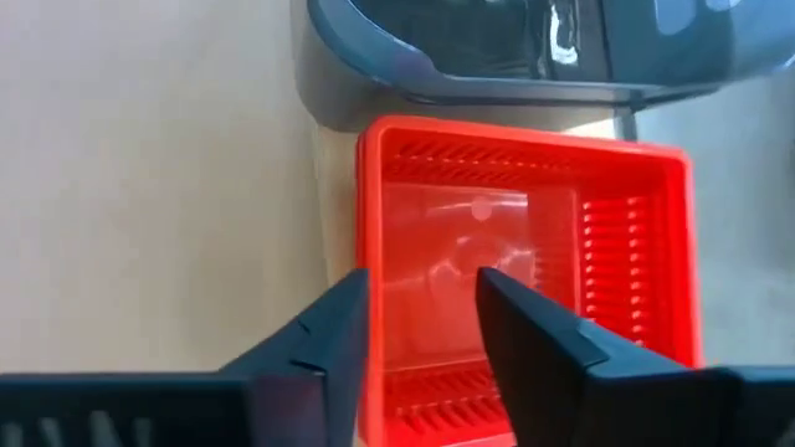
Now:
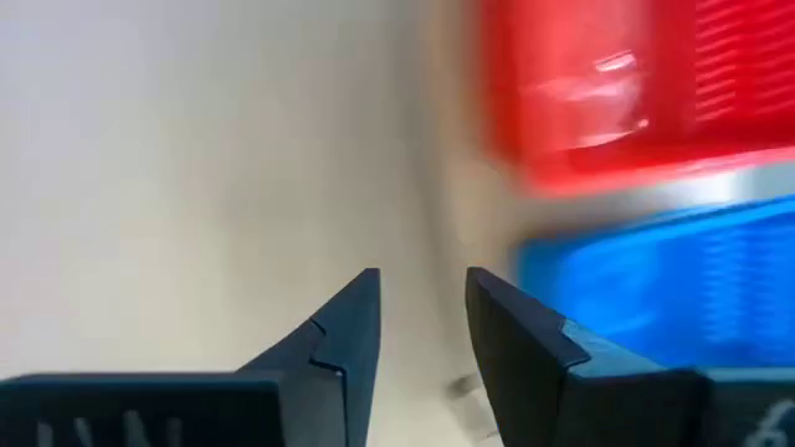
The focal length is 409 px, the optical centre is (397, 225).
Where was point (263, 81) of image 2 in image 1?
[164, 236]
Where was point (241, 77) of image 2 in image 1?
[140, 232]
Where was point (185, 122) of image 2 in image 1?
[66, 276]
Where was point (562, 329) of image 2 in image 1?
on the gripper
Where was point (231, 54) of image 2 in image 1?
[133, 208]
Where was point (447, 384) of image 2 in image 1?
out of view
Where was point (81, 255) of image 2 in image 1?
out of view
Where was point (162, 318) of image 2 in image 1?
out of view
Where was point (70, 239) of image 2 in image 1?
out of view
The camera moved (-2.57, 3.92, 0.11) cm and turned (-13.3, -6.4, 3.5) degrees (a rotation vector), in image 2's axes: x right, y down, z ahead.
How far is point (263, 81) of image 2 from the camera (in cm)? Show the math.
Match in image 1: (164, 236)
Lens distortion: small
Corrected for the turn = (164, 236) rotated by (13.3, 6.4, -3.5) degrees = (216, 154)
Parallax in y = 154 - 81 = 73 px
Pixels from centre = 154 - 225 = -71 px
Depth = (focal length * move down - pixels from centre * move ahead) / parallax = (409 * 3.92 - (-71) * 0.11) / 73 = (1603.28 - (-7.81)) / 73 = 1611.09 / 73 = 22.1 cm
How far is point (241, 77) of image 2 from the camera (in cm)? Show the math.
Match in image 1: (140, 232)
Lens distortion: small
Corrected for the turn = (140, 232) rotated by (13.3, 6.4, -3.5) degrees = (194, 152)
Parallax in y = 152 - 77 = 75 px
Pixels from centre = 152 - 225 = -73 px
Depth = (focal length * move down - pixels from centre * move ahead) / parallax = (409 * 3.92 - (-73) * 0.11) / 75 = (1603.28 - (-8.03)) / 75 = 1611.31 / 75 = 21.5 cm
